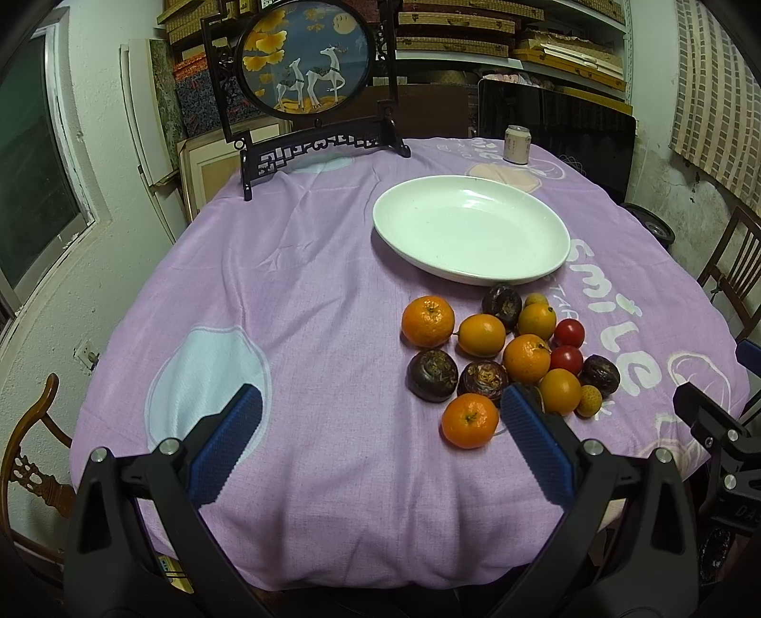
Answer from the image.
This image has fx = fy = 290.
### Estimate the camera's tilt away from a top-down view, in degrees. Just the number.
44

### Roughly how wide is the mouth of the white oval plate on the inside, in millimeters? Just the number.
246

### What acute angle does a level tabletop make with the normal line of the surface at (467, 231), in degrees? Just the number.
89

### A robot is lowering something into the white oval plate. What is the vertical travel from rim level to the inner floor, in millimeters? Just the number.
28

